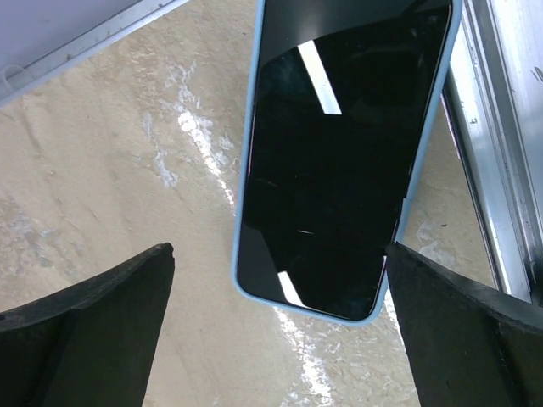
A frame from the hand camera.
**Question:** To grab the phone case located at (440, 75), do I steer left or right? Reply in plain English.
**Answer:** With the gripper as reference, the phone case located at (440, 75) sits to the right.

**Question:** How far must you still advance to be level with the phone case located at (440, 75) (cm)? Reply in plain English.
**Answer:** Along where the gripper points, the separation between its tips and the phone case located at (440, 75) is 4.5 cm.

